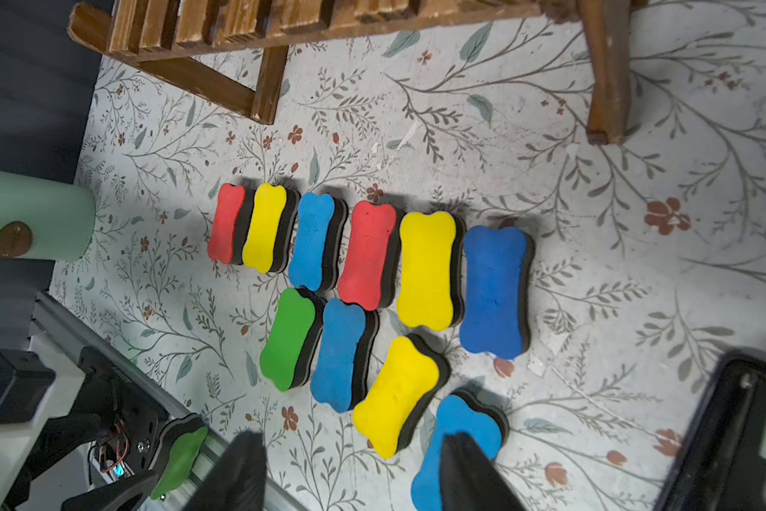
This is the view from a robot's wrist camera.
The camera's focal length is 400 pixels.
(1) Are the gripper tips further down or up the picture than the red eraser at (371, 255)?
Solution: In the picture, the gripper tips appear further down.
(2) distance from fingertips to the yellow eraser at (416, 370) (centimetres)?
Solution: Distance from the claw tips to the yellow eraser at (416, 370) is estimated at 17.1 centimetres.
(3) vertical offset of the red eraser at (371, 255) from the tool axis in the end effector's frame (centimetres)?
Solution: The TCP, moving up or down in the gripper's own frame to center on the red eraser at (371, 255), needs to go 6.0 centimetres down.
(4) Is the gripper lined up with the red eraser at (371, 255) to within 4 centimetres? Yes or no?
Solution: no
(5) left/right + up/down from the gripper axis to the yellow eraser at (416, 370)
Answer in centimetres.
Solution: In the gripper frame, pointing the fingers straight at the yellow eraser at (416, 370) calls for a shift of 3.7 centimetres to the right and 10.6 centimetres down.
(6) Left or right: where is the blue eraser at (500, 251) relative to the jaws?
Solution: Relative to the gripper, the blue eraser at (500, 251) is on the right.
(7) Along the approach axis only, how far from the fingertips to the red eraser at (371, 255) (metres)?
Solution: The approach depth from the fingertips to the red eraser at (371, 255) is about 0.185 metres.
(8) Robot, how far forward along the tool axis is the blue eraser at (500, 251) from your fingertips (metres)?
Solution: For the fingertips to be even with the blue eraser at (500, 251), the arm must advance 0.143 metres.
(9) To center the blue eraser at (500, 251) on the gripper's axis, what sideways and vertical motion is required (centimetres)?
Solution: The in-plane displacement from the gripper axis to the blue eraser at (500, 251) amounts to 8.3 centimetres to the right and 3.2 centimetres down.
